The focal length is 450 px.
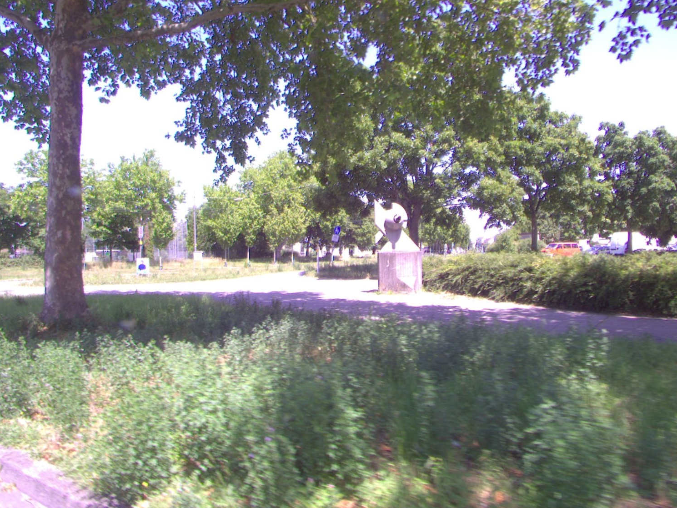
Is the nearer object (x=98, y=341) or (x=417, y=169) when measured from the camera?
(x=98, y=341)

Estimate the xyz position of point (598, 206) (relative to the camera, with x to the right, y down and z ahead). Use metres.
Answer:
(16.20, -2.86, 27.32)

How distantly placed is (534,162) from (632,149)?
351 inches

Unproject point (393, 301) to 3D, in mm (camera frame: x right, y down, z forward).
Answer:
(1675, 1402, 13563)

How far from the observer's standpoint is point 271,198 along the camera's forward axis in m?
63.1

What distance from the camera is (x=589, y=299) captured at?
10129mm

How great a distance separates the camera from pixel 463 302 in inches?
500

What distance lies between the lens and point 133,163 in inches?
2108

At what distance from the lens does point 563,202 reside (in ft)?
90.5

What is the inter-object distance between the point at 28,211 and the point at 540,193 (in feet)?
168

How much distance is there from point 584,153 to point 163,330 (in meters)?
25.7

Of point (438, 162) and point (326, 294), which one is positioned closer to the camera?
point (326, 294)

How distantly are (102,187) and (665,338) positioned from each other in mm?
55892

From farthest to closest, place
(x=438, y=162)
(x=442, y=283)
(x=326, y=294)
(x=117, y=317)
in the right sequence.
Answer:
(x=438, y=162), (x=326, y=294), (x=442, y=283), (x=117, y=317)

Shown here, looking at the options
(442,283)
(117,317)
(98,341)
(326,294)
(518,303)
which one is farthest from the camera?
(326,294)

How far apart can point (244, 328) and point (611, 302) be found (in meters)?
8.06

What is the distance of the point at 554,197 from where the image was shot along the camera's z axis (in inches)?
1150

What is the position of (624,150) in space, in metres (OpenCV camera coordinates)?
(18.97, -6.60, 29.03)

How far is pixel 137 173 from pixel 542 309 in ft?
173

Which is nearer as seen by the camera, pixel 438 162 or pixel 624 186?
pixel 438 162

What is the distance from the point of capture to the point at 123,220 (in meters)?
60.6

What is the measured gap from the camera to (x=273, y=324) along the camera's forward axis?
23.3 ft

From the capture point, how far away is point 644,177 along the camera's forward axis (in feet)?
111
